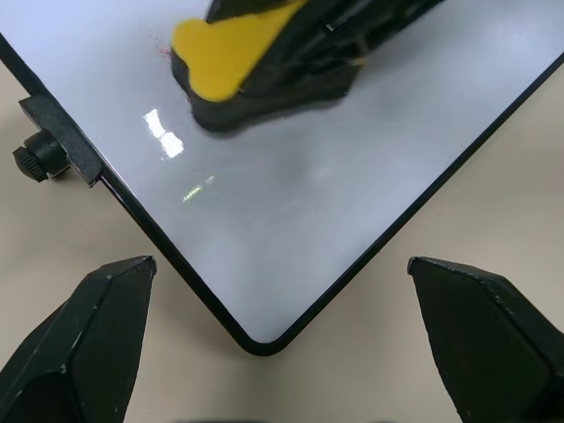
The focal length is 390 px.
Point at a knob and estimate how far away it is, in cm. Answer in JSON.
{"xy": [38, 157], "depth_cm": 12.1}
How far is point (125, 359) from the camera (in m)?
0.08
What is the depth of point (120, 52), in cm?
13.5
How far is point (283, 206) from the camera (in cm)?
15.1
